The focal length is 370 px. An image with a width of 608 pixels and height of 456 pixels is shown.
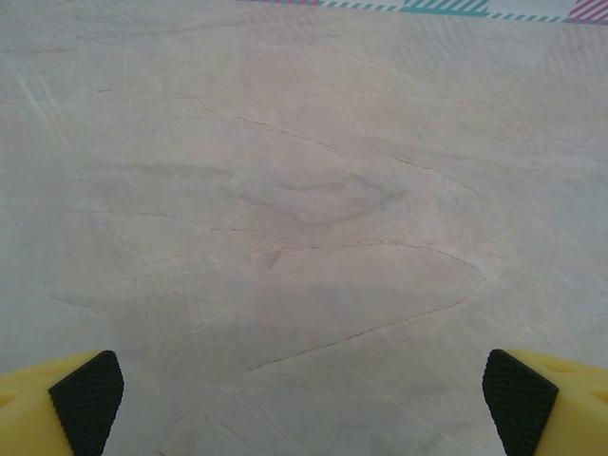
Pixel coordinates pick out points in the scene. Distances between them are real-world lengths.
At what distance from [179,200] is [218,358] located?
0.088 meters

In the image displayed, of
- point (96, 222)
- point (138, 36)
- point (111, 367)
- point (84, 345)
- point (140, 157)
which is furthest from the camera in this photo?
point (138, 36)

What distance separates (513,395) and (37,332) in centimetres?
16.9

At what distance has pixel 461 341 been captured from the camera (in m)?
0.158

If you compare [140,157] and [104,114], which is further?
[104,114]

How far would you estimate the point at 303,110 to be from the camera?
25.0cm

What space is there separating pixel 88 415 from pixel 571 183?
26.2 cm

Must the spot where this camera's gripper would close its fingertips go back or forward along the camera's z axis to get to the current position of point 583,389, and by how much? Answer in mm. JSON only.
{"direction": "back", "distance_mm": 25}

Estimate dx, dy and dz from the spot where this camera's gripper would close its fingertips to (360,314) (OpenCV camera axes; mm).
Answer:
(26, 2, 71)

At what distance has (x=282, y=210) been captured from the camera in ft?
0.645

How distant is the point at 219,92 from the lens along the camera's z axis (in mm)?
257

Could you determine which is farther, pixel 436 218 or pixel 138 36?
pixel 138 36

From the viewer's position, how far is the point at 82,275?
0.167 meters

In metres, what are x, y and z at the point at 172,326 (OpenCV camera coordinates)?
(-0.053, 0.041, 0.156)

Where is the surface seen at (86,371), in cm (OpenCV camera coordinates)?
(-4.6, 3.1, 8.0)

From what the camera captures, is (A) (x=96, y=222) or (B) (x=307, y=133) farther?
(B) (x=307, y=133)

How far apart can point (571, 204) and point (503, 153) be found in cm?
4.9

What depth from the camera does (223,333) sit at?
0.509 ft

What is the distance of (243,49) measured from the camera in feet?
0.963

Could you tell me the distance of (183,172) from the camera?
0.687ft

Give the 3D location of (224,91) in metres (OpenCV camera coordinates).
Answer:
(-0.051, -0.096, 0.258)

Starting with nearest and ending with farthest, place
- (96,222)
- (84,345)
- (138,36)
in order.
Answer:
(84,345) → (96,222) → (138,36)

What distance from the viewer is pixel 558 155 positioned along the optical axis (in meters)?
0.237

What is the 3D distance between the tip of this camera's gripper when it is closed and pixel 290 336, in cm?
6.4

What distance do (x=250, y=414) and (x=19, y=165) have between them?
18.6 cm

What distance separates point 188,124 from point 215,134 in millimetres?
19

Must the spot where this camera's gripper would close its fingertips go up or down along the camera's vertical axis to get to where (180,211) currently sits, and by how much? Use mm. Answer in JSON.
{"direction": "up", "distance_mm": 44}
